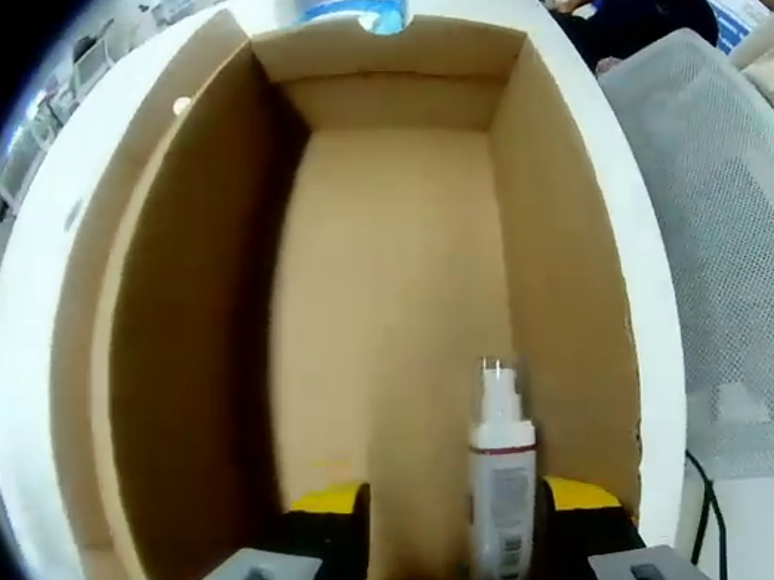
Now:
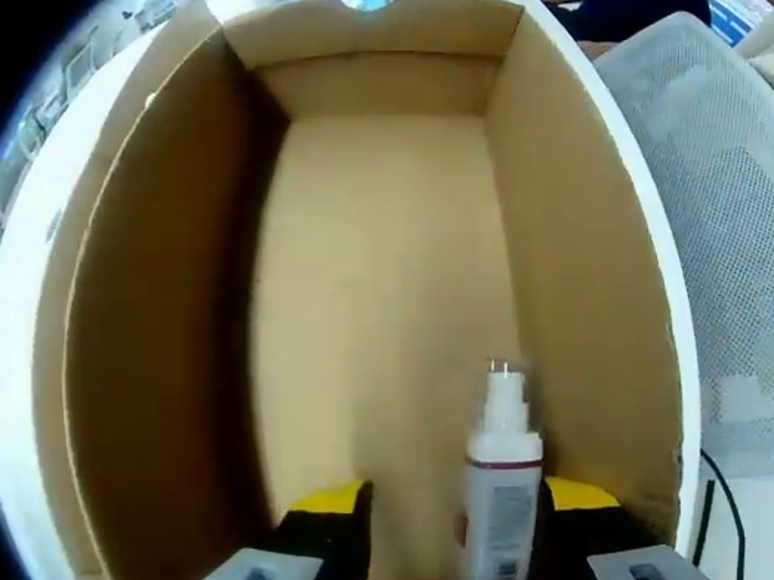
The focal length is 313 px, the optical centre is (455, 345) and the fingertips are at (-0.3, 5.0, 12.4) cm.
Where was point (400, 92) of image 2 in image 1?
[412, 109]
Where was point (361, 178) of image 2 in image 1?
[376, 189]
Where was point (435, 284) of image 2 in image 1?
[440, 290]
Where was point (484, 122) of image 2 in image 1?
[489, 138]
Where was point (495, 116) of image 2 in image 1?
[497, 133]
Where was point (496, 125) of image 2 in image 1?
[498, 142]
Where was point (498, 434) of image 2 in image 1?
[494, 423]
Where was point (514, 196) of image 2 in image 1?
[512, 209]
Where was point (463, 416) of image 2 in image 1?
[465, 409]
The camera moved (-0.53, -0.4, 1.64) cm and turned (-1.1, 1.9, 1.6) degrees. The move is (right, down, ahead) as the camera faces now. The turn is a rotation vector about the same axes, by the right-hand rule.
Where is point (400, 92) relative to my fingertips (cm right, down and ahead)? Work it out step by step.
Same point in image 1: (412, 109)
Lens distortion: too large to triangulate
Depth ≈ 13.7 cm
Right of the camera ≈ -3.3 cm
Down from the camera ≈ -14.8 cm
From the fingertips = (right, down, depth) - fingertips = (-3.3, -14.8, 13.7) - (-0.3, 5.0, 12.4) = (-3.0, -19.8, 1.3) cm
Would closing now pinch that exact spot? no
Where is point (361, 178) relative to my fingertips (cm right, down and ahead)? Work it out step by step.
Same point in image 1: (376, 189)
Lens distortion: too large to triangulate
Depth ≈ 14.1 cm
Right of the camera ≈ -4.9 cm
Down from the camera ≈ -8.7 cm
From the fingertips = (right, down, depth) - fingertips = (-4.9, -8.7, 14.1) - (-0.3, 5.0, 12.4) = (-4.6, -13.7, 1.7) cm
Would closing now pinch that exact spot? no
